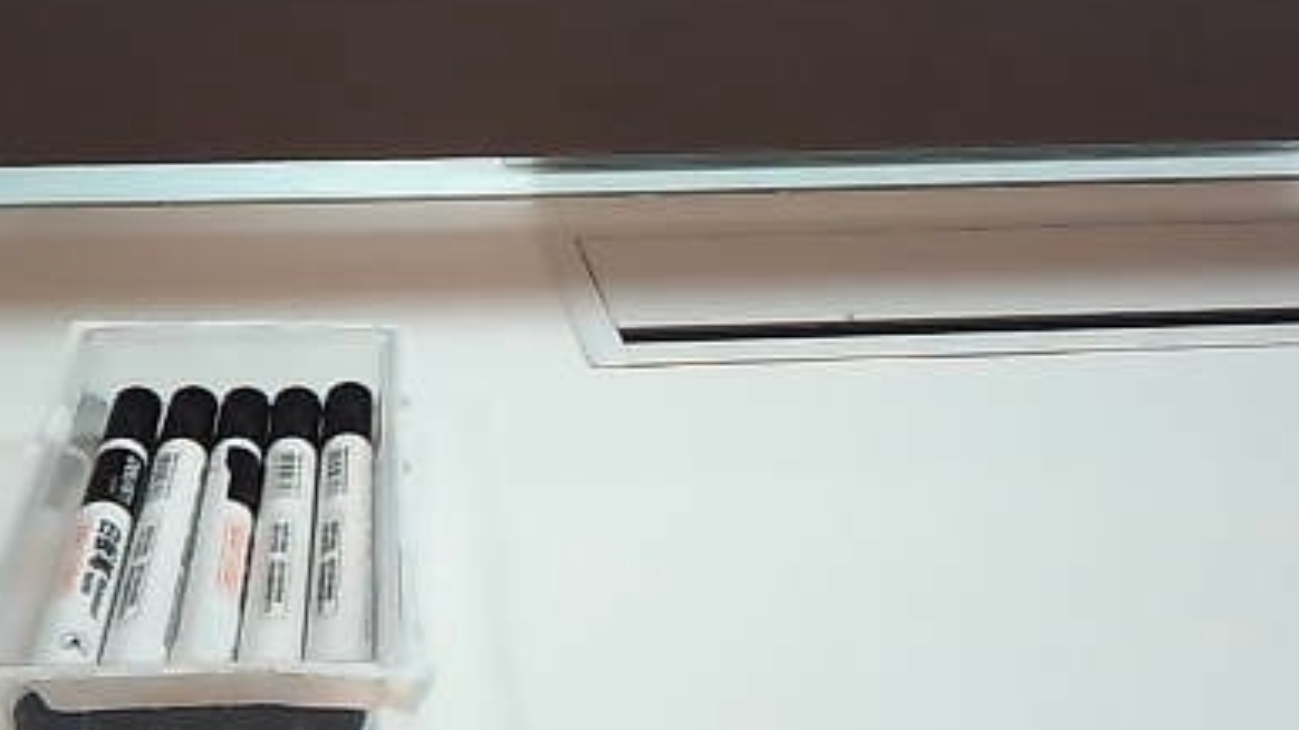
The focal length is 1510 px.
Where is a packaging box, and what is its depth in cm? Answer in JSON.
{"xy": [236, 343], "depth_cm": 48.9}
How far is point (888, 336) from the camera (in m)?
0.54
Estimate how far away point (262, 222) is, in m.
0.62
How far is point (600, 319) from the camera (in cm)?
54.4
